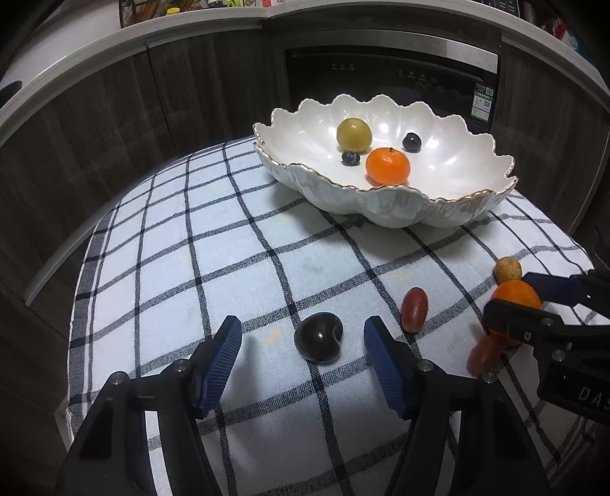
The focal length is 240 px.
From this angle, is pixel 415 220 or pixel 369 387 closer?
pixel 369 387

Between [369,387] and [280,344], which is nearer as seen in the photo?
[369,387]

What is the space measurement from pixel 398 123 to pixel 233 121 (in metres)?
0.502

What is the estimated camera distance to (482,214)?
0.649ft

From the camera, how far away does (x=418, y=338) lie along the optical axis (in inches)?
5.13

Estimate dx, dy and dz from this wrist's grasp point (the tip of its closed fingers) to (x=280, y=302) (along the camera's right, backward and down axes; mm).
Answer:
(-14, -29, -5)

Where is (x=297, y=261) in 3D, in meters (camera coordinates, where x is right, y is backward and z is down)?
(-0.003, -0.182, 0.002)

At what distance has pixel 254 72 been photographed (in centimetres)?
53.2

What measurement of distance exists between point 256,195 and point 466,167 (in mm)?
266

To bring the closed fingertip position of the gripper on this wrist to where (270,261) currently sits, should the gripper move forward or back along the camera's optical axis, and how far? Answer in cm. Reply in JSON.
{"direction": "forward", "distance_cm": 5.3}

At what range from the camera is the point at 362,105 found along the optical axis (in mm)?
299

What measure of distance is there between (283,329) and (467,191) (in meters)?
0.237

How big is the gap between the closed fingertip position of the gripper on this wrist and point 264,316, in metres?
0.033

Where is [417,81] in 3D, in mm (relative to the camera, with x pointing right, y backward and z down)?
(274, -381, -420)

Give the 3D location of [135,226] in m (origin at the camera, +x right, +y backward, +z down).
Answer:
(-0.204, -0.233, -0.041)

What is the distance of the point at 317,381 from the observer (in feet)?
0.398

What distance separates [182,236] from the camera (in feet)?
0.695

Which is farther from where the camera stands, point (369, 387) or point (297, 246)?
point (297, 246)

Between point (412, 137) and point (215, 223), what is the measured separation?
0.281 metres

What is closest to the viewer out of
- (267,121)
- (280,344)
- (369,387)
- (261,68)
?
(369,387)

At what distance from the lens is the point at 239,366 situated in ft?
0.426

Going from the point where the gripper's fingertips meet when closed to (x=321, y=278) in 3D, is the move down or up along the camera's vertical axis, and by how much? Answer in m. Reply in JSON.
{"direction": "up", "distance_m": 0.021}

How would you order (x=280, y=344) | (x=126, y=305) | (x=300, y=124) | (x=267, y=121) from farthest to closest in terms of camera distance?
(x=267, y=121), (x=300, y=124), (x=126, y=305), (x=280, y=344)

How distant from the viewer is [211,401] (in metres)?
0.066

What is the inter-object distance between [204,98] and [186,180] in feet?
1.235

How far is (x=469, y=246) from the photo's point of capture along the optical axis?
175mm

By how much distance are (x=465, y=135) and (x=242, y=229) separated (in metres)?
0.314
